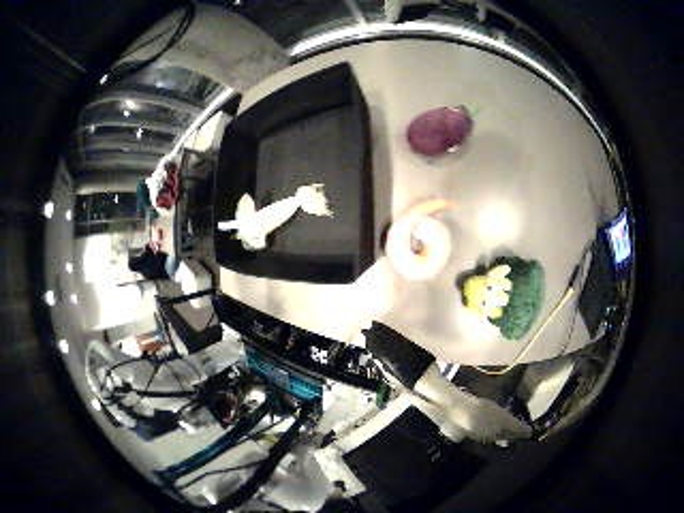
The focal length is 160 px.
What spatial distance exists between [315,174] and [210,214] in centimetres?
215.5

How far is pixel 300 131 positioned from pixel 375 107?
207 mm

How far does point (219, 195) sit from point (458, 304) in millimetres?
624

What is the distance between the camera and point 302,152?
1.229 ft

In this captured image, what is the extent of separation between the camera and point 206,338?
0.563 meters

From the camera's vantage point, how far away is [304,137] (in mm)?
368

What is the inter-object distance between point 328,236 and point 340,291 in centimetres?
13.5

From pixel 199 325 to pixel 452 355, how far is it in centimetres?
379.6

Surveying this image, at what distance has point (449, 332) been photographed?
0.937ft

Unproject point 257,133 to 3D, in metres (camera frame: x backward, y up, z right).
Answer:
(-0.390, 0.370, -0.254)

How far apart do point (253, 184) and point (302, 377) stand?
1.957ft

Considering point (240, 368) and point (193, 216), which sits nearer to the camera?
point (240, 368)

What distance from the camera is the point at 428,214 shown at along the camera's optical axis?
0.289 meters

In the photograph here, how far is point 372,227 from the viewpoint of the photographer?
0.310 metres

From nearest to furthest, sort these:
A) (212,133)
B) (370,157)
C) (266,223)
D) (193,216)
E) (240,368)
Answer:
1. (370,157)
2. (266,223)
3. (240,368)
4. (212,133)
5. (193,216)

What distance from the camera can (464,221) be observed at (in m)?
0.261

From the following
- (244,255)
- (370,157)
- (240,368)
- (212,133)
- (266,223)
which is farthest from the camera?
(212,133)

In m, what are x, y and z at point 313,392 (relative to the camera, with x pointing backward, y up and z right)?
(-0.381, -0.415, -0.079)

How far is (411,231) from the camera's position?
11.27 inches

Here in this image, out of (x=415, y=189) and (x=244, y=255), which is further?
(x=244, y=255)

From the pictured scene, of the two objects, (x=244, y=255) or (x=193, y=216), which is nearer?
(x=244, y=255)

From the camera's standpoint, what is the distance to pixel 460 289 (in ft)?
0.899

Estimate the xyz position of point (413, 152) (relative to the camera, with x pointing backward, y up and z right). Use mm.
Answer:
(-284, 210, 155)
